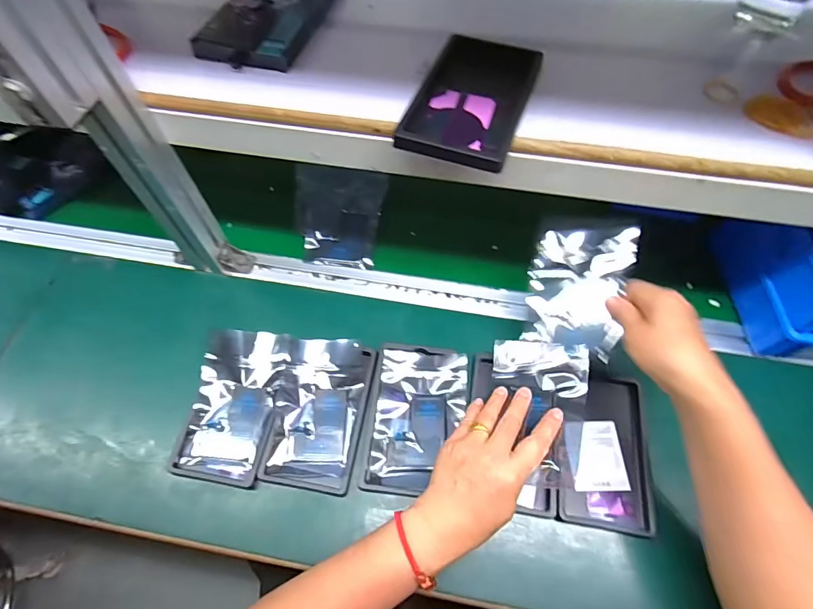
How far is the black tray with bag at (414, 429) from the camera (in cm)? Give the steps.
Edges: (426, 347), (404, 494)
Physical size: about 16.1 cm
Apparent size = sqrt((426 - 404)^2 + (494 - 347)^2) = 149 px
Focal length: about 420 px
Depth = focal length * physical size / apparent size = 420 * 16.1 / 149 = 45.4 cm
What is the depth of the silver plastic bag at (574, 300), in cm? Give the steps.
Edges: (630, 222), (603, 363)
Physical size: about 15.1 cm
Apparent size = sqrt((630 - 603)^2 + (363 - 222)^2) = 144 px
Depth = focal length * physical size / apparent size = 420 * 15.1 / 144 = 44.0 cm
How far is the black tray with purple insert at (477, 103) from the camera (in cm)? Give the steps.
Edges: (492, 41), (445, 161)
Physical size: about 11.4 cm
Apparent size = sqrt((492 - 445)^2 + (161 - 41)^2) = 129 px
Depth = focal length * physical size / apparent size = 420 * 11.4 / 129 = 37.1 cm
